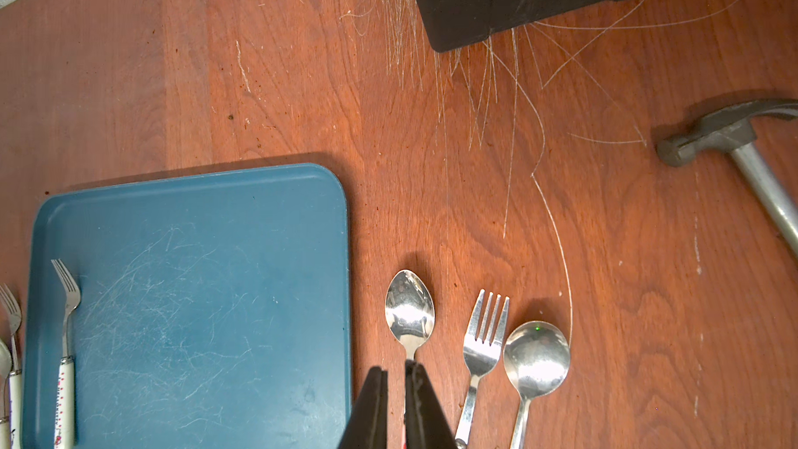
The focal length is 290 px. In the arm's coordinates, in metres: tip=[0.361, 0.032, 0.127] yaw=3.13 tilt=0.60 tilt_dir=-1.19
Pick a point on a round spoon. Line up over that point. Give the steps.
Round spoon: at (536, 359)
Spot straight below the gripper: (444, 311)
Error right in the picture ~ 0.055 m
Error up in the picture ~ -0.019 m
Picture right, in the arm's axes = (cos(yaw), sin(yaw)) = (cos(3.13), sin(3.13)) = (-1.000, 0.012)
Picture up, in the arm's axes = (-sin(yaw), cos(yaw)) = (-0.012, -1.000)
Move = error right * picture right + error up * picture up = 0.055 * (-1.000, 0.012) + (-0.019) * (-0.012, -1.000) = (-0.055, 0.020) m
Target = tip + move = (0.361, 0.032) + (-0.055, 0.020) = (0.306, 0.052) m
Distance to move = sqrt((-0.055)**2 + 0.020**2) = 0.059 m
Lined up before the move (within 0.02 m)? 0.059 >= 0.02, so no
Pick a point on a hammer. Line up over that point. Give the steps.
Hammer: at (738, 140)
Spot straight below the gripper: (444, 311)
Error right in the picture ~ 0.156 m
Error up in the picture ~ 0.094 m
Picture right, in the arm's axes = (cos(yaw), sin(yaw)) = (cos(3.13), sin(3.13)) = (-1.000, 0.012)
Picture up, in the arm's axes = (-sin(yaw), cos(yaw)) = (-0.012, -1.000)
Move = error right * picture right + error up * picture up = 0.156 * (-1.000, 0.012) + 0.094 * (-0.012, -1.000) = (-0.157, -0.092) m
Target = tip + move = (0.361, 0.032) + (-0.157, -0.092) = (0.204, -0.060) m
Distance to move = sqrt((-0.157)**2 + (-0.092)**2) = 0.182 m
Lined up before the move (within 0.02 m)? 0.182 >= 0.02, so no
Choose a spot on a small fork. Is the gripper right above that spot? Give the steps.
Small fork: at (482, 348)
Spot straight below the gripper: (444, 311)
Error right in the picture ~ 0.024 m
Error up in the picture ~ -0.021 m
Picture right, in the arm's axes = (cos(yaw), sin(yaw)) = (cos(3.13), sin(3.13)) = (-1.000, 0.012)
Picture up, in the arm's axes = (-sin(yaw), cos(yaw)) = (-0.012, -1.000)
Move = error right * picture right + error up * picture up = 0.024 * (-1.000, 0.012) + (-0.021) * (-0.012, -1.000) = (-0.024, 0.021) m
Target = tip + move = (0.361, 0.032) + (-0.024, 0.021) = (0.337, 0.053) m
Distance to move = sqrt((-0.024)**2 + 0.021**2) = 0.032 m
Lined up (within 0.02 m)? 0.032 >= 0.02, so no
